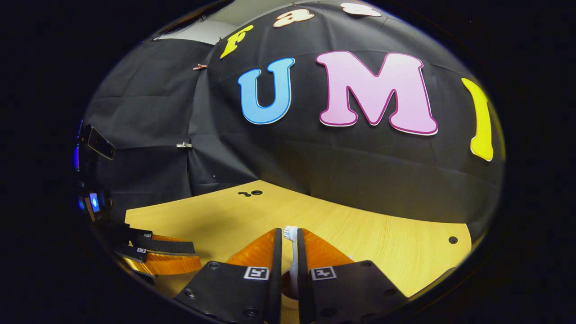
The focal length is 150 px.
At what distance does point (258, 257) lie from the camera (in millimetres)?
80

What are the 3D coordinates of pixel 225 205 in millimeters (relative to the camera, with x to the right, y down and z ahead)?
(-238, 169, 499)

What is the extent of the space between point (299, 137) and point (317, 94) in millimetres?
190

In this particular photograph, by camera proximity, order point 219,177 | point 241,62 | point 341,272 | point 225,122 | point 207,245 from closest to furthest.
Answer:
point 341,272
point 207,245
point 241,62
point 225,122
point 219,177

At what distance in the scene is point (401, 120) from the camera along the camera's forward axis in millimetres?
285

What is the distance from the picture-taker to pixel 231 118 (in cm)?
73.1

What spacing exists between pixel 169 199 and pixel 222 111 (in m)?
0.757

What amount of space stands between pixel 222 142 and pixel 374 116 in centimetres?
82.1

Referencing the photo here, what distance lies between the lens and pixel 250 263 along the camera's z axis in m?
0.072

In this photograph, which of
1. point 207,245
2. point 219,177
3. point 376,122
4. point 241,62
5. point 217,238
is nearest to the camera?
point 207,245

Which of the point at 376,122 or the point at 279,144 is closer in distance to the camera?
the point at 376,122

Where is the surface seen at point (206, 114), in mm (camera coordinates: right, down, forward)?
(-546, -402, 813)

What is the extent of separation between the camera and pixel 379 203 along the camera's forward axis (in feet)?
1.317

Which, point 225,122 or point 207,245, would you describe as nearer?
point 207,245

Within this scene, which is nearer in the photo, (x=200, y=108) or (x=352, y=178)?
(x=352, y=178)

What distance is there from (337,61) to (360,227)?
23.15 inches

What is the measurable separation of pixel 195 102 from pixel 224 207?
0.868 meters

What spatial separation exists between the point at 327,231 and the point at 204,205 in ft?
1.487

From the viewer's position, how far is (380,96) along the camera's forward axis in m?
0.299

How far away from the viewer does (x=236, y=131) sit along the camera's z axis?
0.742m

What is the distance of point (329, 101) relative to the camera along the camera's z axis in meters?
0.401

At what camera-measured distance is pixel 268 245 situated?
9.8 cm

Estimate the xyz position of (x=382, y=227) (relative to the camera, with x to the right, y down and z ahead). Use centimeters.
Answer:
(28.5, 20.5, 33.3)
